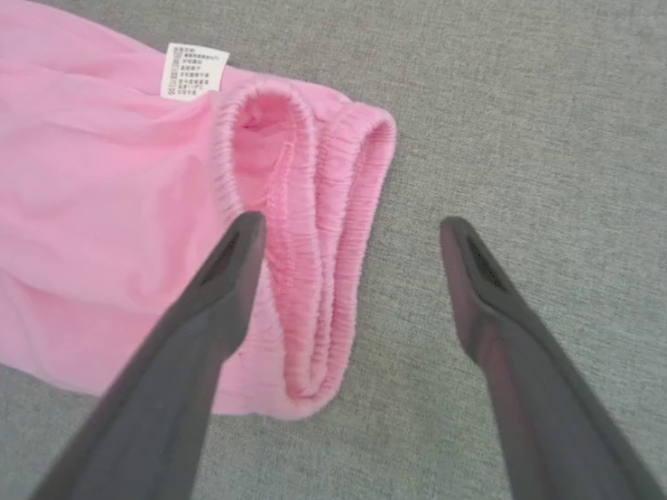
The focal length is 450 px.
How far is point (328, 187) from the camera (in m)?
0.146
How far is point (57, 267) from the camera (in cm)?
16.0
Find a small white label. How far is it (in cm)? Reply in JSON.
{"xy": [193, 66], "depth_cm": 17.9}
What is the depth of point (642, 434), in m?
0.141
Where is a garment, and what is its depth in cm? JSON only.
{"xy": [0, 197], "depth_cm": 16.7}
